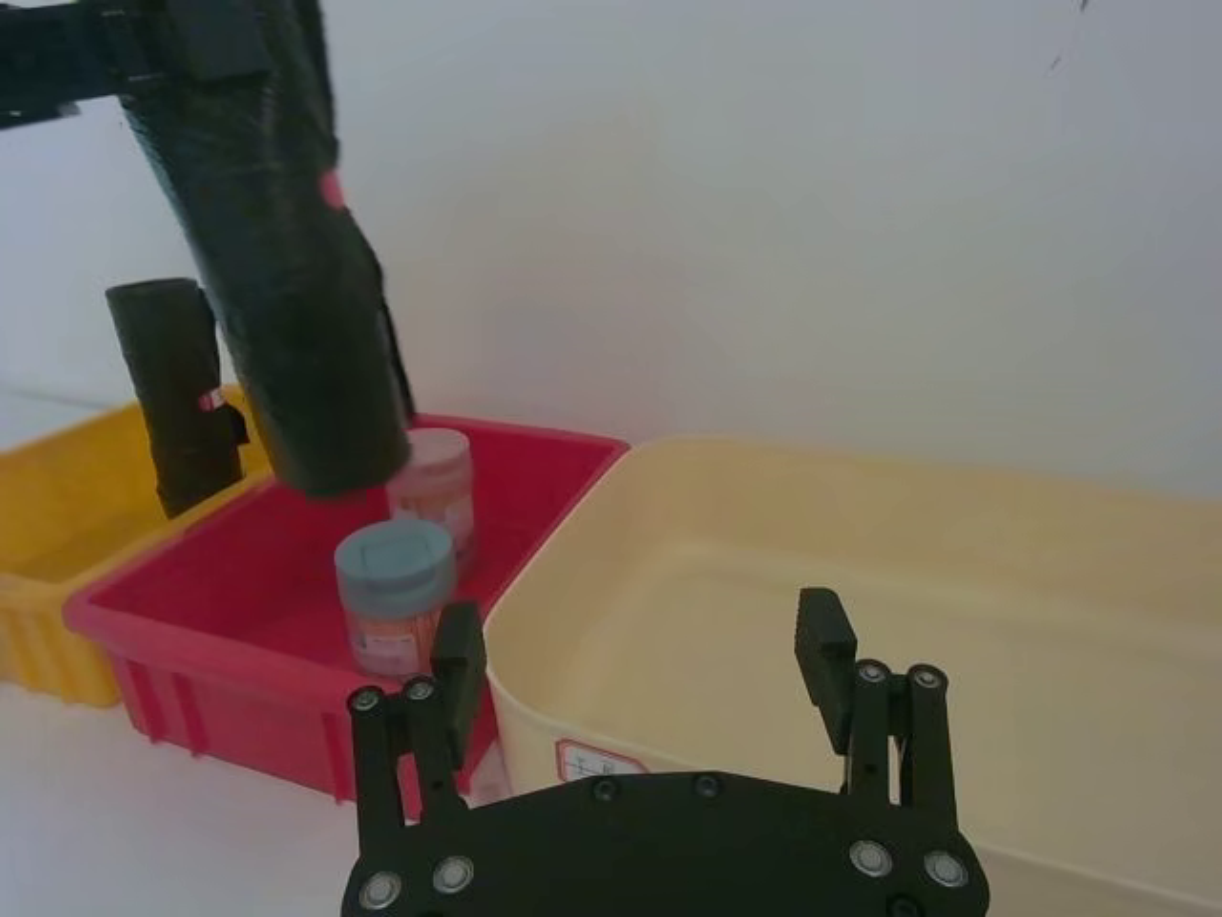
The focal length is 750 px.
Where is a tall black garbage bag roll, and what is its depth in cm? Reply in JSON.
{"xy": [243, 151], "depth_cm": 18.8}
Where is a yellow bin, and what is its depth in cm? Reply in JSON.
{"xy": [79, 488], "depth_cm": 47.1}
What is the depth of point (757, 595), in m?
0.427
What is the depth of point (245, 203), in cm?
19.4
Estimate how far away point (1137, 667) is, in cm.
37.0
